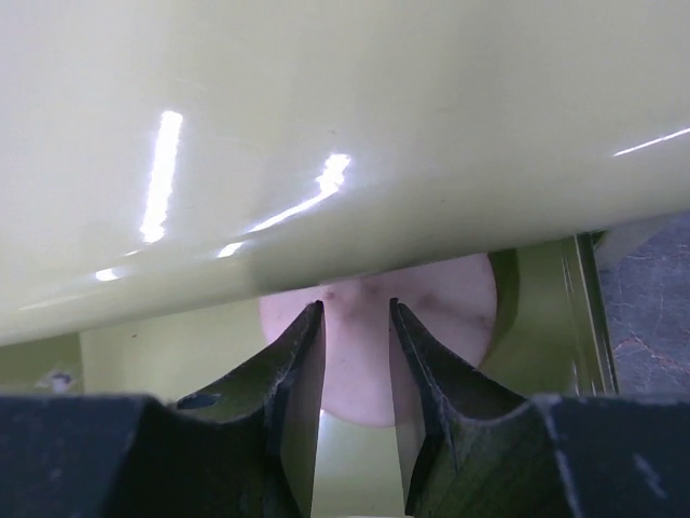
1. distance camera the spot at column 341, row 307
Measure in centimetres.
From the viewpoint of this photo, the spot at column 341, row 307 is 16.4 centimetres away.
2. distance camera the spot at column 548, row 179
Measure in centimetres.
From the viewpoint of this photo, the spot at column 548, row 179 is 6.8 centimetres away.
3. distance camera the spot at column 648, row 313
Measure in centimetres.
From the viewpoint of this photo, the spot at column 648, row 313 is 20.9 centimetres away.
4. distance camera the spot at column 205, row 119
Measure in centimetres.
From the viewpoint of this photo, the spot at column 205, row 119 is 8.8 centimetres away.
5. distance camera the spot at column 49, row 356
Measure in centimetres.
From the viewpoint of this photo, the spot at column 49, row 356 is 22.3 centimetres away.
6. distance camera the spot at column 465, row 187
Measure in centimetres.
From the viewpoint of this photo, the spot at column 465, row 187 is 7.2 centimetres away.
